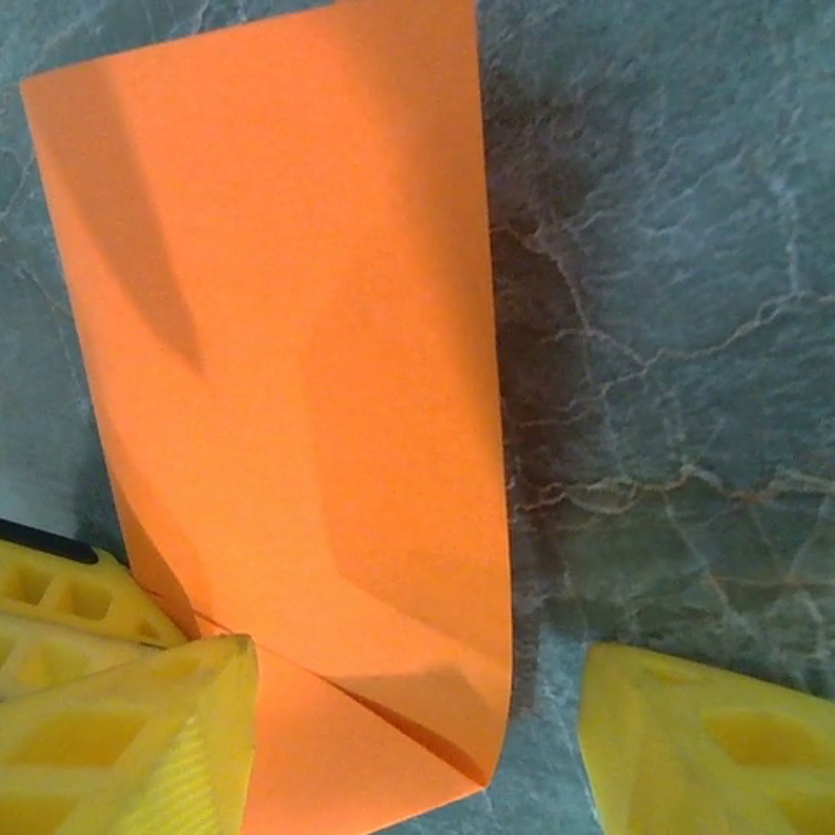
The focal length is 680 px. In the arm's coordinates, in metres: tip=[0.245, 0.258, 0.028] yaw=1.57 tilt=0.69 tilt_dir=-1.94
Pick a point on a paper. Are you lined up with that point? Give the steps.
Paper: pixel (265, 187)
Going straight down, the gripper lands at: (460, 639)
Offset right in the image ≈ -0.028 m
Offset up in the image ≈ 0.065 m
Image right, in the arm's axes = (cos(yaw), sin(yaw)) = (cos(1.57), sin(1.57)) = (0.001, 1.000)
Image up, in the arm's axes = (-sin(yaw), cos(yaw)) = (-1.000, 0.001)
Move = offset right × image right + offset up × image up = -0.028 × (0.001, 1.000) + 0.065 × (-1.000, 0.001) = (-0.065, -0.028) m
New position = tip + move = (0.245, 0.258) + (-0.065, -0.028) = (0.180, 0.230) m
Distance to move = √((-0.065)² + (-0.028)²) = 0.071 m
Lined up (within 0.02 m)? 0.071 ≥ 0.02, so no
